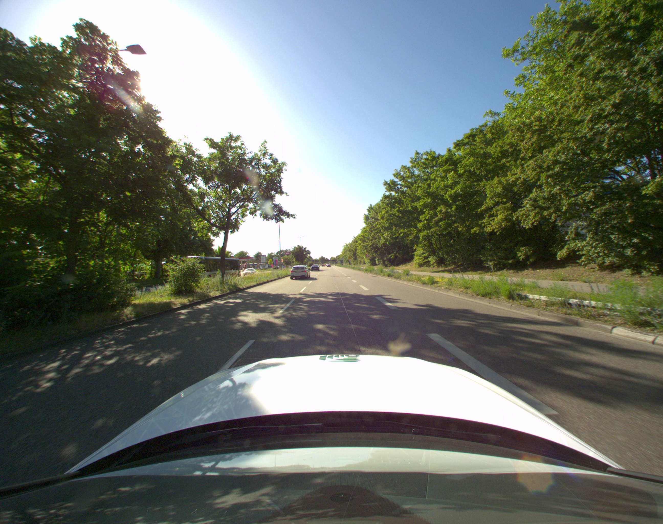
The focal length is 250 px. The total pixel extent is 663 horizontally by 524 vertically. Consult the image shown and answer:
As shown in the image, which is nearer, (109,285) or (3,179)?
(3,179)

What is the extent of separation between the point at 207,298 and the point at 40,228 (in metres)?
5.82

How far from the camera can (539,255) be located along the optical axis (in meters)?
14.3

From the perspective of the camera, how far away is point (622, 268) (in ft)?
30.2

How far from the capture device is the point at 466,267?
20640mm

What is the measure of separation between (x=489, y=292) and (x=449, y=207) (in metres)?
11.7

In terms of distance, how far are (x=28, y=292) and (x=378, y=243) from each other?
1692 inches

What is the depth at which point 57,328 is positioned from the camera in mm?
5536

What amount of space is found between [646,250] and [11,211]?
1829 cm

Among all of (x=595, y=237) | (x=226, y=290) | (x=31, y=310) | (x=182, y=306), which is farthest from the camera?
(x=226, y=290)

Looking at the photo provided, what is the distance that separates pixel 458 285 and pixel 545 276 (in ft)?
13.5

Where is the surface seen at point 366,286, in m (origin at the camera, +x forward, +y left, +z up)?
(16.30, -2.02, -1.66)

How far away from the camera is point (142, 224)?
7.80m

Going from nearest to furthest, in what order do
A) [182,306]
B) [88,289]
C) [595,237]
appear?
[88,289]
[182,306]
[595,237]

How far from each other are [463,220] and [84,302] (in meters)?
19.2

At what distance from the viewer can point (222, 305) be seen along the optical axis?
9682mm

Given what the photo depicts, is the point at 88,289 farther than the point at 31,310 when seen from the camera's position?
Yes

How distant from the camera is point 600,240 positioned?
31.6 feet

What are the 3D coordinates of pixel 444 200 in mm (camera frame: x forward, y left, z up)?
(18637, -8134, 4436)

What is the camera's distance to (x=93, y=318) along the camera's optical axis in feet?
20.3

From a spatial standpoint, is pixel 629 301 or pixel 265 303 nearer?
pixel 629 301

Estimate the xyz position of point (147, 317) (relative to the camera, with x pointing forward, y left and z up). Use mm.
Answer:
(7363, 5603, -1672)

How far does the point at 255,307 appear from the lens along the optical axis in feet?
29.9
